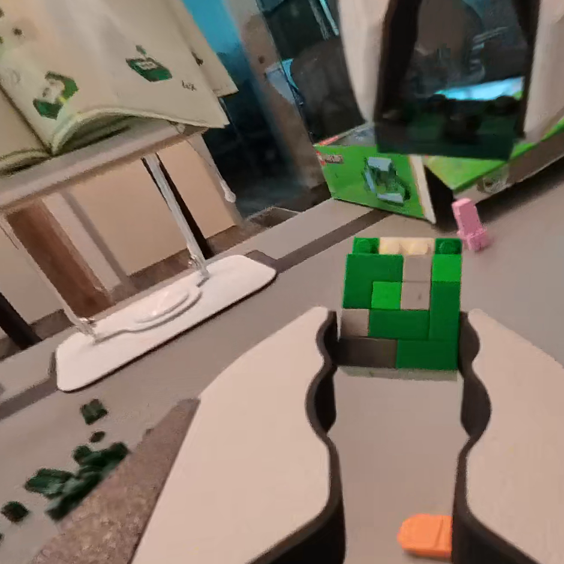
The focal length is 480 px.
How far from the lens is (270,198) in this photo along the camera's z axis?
4.397 meters

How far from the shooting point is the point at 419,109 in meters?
0.116

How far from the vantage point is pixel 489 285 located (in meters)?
0.324

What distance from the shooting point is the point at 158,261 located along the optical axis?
4049mm

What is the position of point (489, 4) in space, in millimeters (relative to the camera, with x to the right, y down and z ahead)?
(1576, -2027, 3616)

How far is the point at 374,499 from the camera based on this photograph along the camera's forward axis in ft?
0.667

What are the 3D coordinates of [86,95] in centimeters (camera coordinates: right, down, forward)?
(-14.1, -14.0, 45.0)

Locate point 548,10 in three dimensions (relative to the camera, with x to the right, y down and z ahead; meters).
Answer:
(0.053, -0.053, 0.093)

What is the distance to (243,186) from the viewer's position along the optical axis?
463.7cm

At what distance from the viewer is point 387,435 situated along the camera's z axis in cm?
23.6

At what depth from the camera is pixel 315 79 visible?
3641mm

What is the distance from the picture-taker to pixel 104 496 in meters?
0.078
